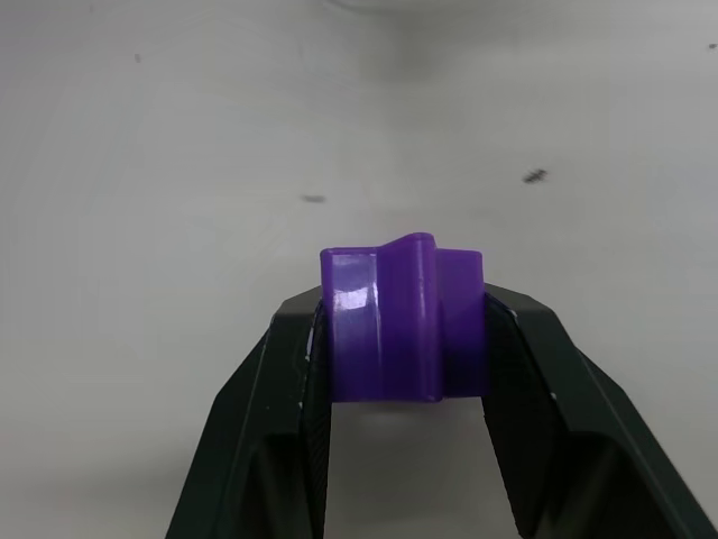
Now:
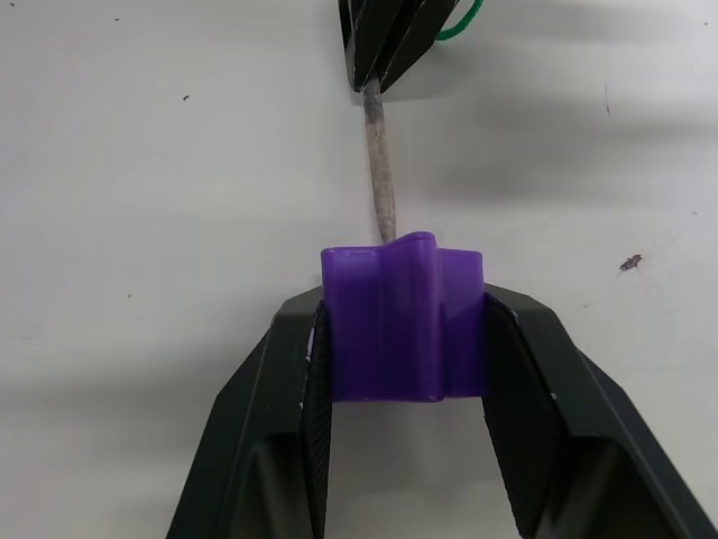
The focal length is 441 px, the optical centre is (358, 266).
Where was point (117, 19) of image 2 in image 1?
out of view
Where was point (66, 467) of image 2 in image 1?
out of view
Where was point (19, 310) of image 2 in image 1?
out of view
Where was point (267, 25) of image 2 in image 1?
out of view
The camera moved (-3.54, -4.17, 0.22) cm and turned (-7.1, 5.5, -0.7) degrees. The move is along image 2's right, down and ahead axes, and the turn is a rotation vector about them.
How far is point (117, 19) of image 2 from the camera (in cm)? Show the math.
Match in image 1: out of view, so can't triangulate
Estimated depth: about 12.2 cm
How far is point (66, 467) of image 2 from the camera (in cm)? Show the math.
Match in image 1: out of view, so can't triangulate
Estimated depth: about 9.1 cm
